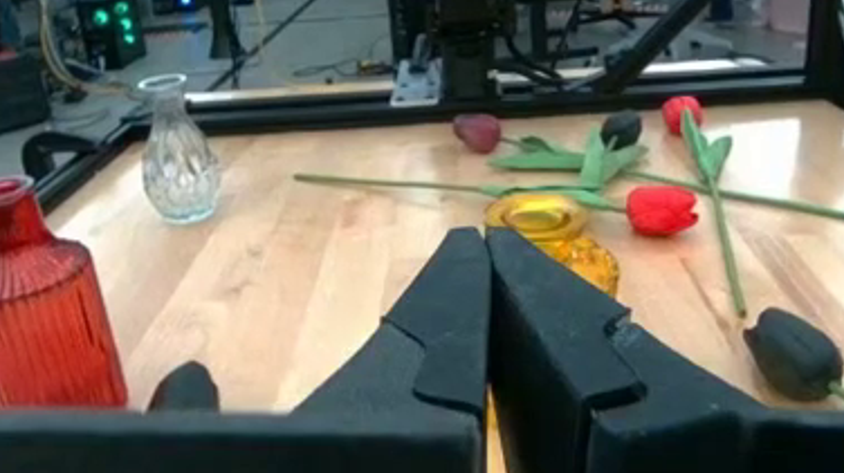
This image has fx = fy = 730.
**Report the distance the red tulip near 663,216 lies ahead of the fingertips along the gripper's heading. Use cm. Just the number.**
34.4

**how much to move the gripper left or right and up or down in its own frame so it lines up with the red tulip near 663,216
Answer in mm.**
153 to the right, 153 down

